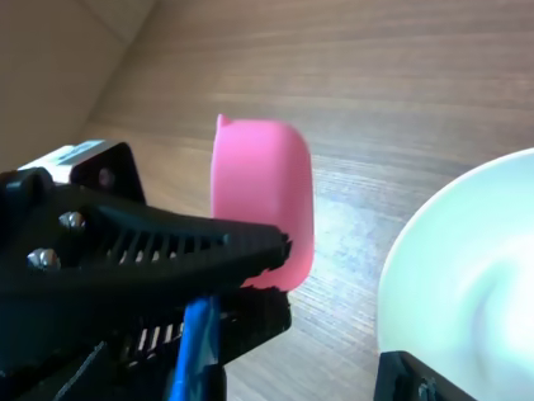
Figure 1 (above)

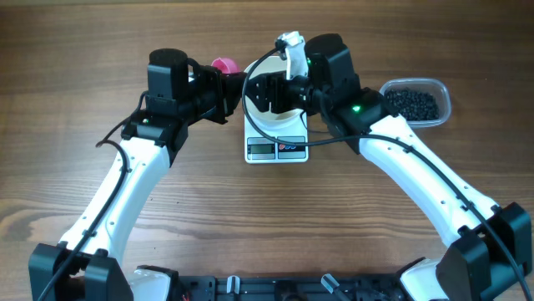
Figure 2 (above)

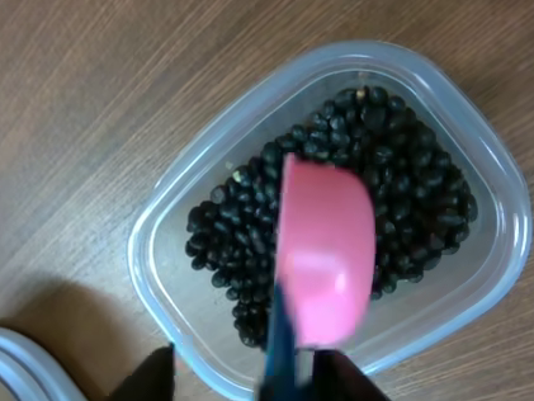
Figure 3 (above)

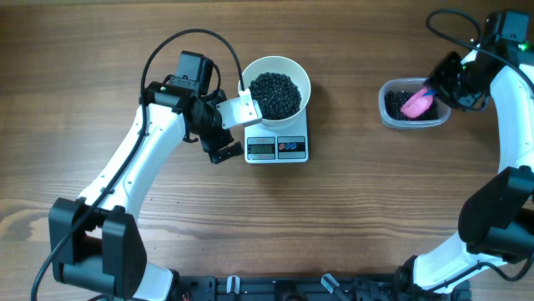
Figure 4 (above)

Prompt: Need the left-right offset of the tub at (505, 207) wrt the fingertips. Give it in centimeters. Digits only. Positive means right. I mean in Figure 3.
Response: 8.7

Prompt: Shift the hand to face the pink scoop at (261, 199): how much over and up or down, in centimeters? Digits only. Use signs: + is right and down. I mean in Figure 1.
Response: 0.4, -2.1

